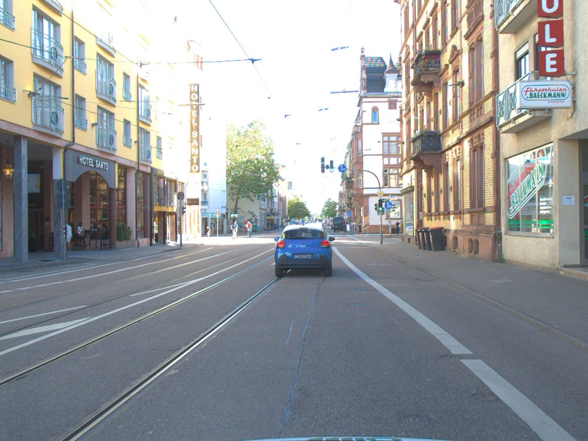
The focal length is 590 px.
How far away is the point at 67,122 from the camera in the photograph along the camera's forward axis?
2864 centimetres

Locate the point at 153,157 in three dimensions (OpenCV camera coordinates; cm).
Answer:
(-986, -420, 4224)

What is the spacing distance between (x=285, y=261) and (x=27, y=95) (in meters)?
14.4

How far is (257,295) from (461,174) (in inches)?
569

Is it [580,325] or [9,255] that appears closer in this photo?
[580,325]

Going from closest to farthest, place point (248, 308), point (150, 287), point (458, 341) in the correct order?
point (458, 341) → point (248, 308) → point (150, 287)

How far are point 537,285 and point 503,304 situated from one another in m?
2.45

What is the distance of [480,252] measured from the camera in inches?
822

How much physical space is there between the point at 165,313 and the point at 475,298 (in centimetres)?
633

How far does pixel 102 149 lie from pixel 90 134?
1.52m

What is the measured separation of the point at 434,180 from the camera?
30.9 metres

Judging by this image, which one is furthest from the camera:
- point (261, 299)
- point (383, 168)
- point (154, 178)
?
point (383, 168)

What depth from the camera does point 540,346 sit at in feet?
24.2

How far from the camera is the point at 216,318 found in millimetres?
9951

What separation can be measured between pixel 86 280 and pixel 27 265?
8339 mm

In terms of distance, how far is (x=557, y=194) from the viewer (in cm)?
1458

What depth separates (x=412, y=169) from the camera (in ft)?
123

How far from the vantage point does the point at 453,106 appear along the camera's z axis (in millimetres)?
26245

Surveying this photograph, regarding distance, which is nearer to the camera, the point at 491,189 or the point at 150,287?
the point at 150,287

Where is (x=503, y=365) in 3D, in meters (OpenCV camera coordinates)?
(2.30, 1.53, 6.44)

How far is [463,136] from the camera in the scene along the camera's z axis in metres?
23.2

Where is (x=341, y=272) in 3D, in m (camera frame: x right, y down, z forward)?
(1.53, 1.59, 19.10)

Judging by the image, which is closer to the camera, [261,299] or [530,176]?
[261,299]
